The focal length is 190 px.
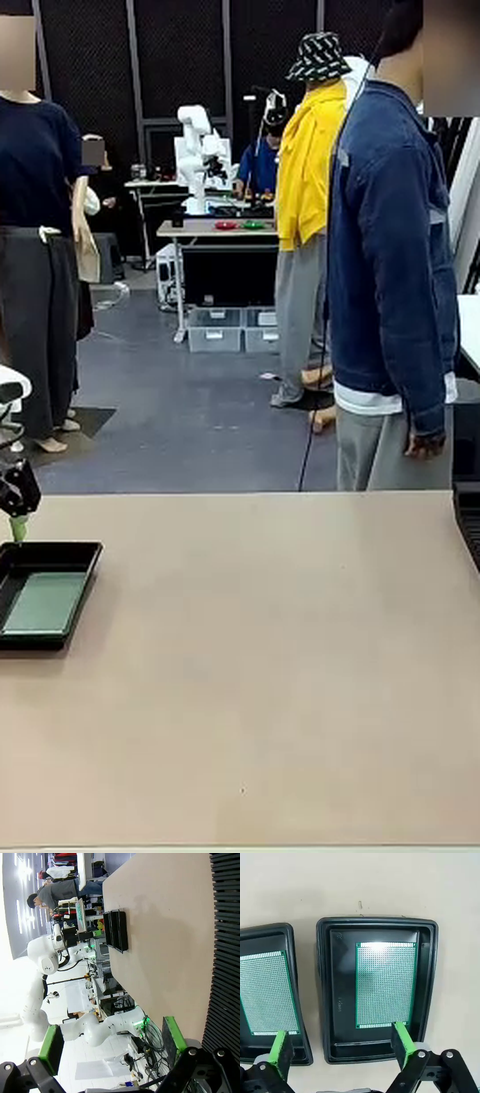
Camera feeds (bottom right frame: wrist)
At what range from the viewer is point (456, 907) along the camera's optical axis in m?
0.230

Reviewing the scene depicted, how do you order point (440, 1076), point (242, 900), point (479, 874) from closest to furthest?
point (440, 1076)
point (242, 900)
point (479, 874)

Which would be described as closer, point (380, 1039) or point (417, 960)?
point (417, 960)

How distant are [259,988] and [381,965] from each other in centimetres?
16.1

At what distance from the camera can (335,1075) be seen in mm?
271

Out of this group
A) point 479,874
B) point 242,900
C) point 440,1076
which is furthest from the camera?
point 479,874

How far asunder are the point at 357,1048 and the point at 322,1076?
83mm

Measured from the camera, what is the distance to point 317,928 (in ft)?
0.606

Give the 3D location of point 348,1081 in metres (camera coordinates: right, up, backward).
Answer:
(-0.017, -0.181, -0.278)

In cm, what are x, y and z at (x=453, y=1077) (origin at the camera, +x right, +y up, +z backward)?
(4.8, -5.2, -7.6)

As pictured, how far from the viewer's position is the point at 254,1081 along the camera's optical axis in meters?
0.081

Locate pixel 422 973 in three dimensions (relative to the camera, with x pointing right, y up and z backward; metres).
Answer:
(0.080, 0.000, -0.231)

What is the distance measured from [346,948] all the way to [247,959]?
12.8 cm

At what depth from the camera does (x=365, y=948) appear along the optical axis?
0.227 meters

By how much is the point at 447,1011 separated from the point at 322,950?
0.210 meters

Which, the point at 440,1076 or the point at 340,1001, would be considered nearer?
the point at 440,1076

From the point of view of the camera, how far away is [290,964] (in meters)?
0.188

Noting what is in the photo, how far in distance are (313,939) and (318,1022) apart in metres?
0.111

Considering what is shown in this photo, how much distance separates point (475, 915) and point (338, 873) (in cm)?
20.7

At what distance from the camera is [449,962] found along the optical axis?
248mm

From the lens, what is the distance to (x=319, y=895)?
20.3 cm

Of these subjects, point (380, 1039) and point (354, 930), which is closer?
point (354, 930)

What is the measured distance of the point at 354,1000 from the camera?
0.242 metres
